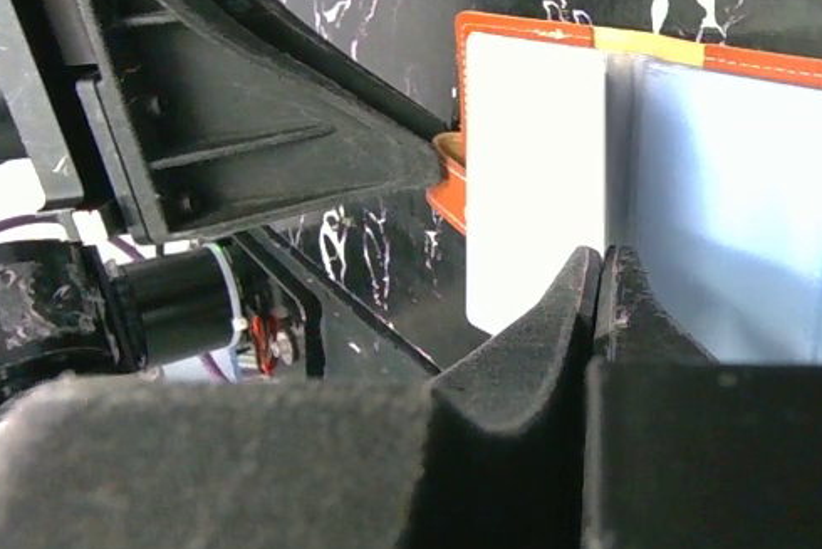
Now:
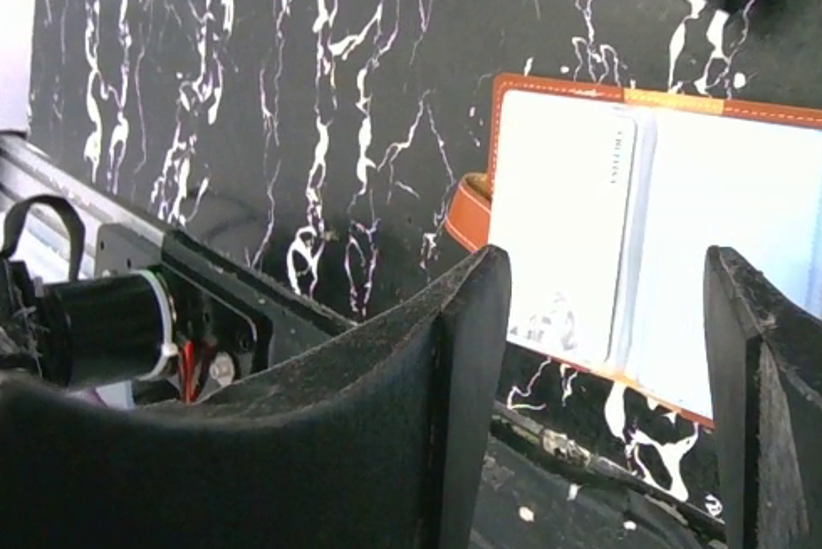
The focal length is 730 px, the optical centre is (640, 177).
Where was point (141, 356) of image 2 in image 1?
[213, 331]
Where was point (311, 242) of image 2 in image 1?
[335, 227]
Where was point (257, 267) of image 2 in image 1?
[300, 247]
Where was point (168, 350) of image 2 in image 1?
[239, 324]
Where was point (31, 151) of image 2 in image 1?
hidden
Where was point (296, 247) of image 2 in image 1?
[325, 231]
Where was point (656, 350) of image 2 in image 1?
hidden
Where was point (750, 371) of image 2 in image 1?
on the gripper
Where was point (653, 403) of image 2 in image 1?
hidden
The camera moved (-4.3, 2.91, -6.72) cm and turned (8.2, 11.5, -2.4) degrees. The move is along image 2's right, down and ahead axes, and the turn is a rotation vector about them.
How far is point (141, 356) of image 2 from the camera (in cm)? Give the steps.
Match in image 1: (213, 331)
Lens distortion: small
Corrected for the turn = (213, 331) rotated by (-8.2, -11.5, 2.4) degrees = (-51, 455)
Shift in x = -51 − 141 = -192 px
Pixels from centre = -51 − 640 = -691 px
Depth = (focal length × move right − pixels from centre × move ahead) ÷ shift = (730 × (-4.3) − (-691) × (-6.72)) ÷ (-192) = (-3139 − 4643.52) ÷ (-192) = -7782.52 ÷ (-192) = 40.5 cm
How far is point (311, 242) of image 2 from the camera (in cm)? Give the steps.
Match in image 1: (335, 227)
Lens distortion: small
Corrected for the turn = (335, 227) rotated by (-8.2, -11.5, 2.4) degrees = (131, 328)
Shift in x = 131 − 311 = -180 px
Pixels from centre = 131 − 640 = -509 px
Depth = (focal length × move right − pixels from centre × move ahead) ÷ shift = (730 × (-4.3) − (-509) × (-6.72)) ÷ (-180) = (-3139 − 3420.48) ÷ (-180) = -6559.48 ÷ (-180) = 36.4 cm
